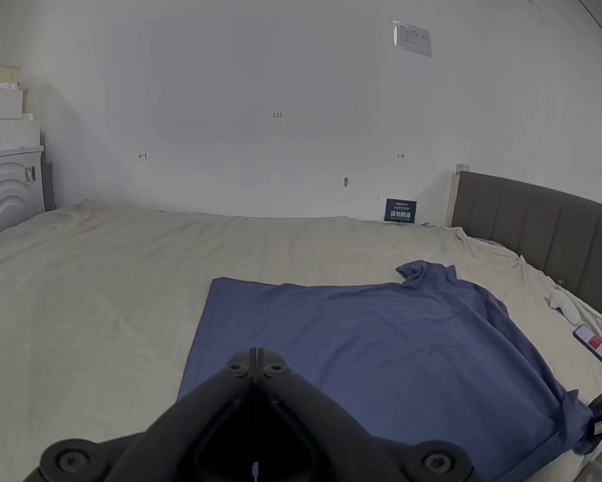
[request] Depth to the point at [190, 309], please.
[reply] 43.0 centimetres
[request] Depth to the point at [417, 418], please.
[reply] 27.6 centimetres
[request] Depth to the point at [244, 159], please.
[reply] 114.9 centimetres
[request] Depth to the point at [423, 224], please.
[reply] 126.3 centimetres
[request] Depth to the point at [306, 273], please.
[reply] 63.6 centimetres
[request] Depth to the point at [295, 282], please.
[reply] 58.5 centimetres
